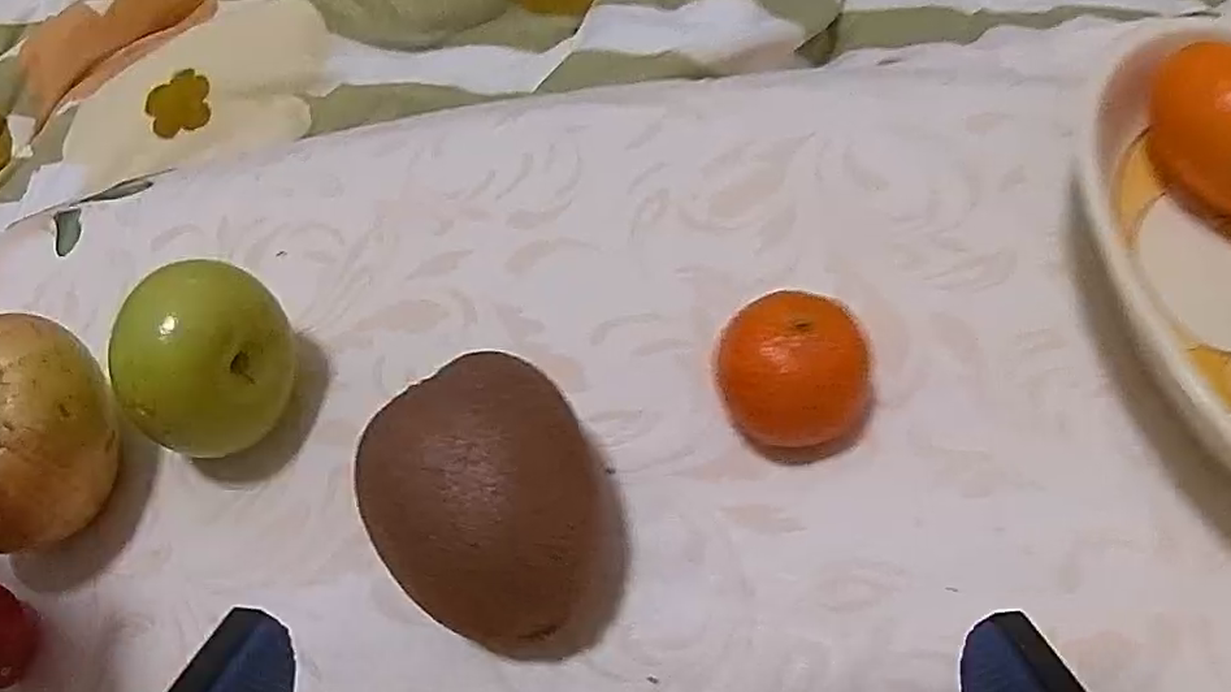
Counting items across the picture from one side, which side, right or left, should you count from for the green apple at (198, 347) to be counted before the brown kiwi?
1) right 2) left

2) left

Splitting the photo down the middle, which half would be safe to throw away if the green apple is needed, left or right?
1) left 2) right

2) right

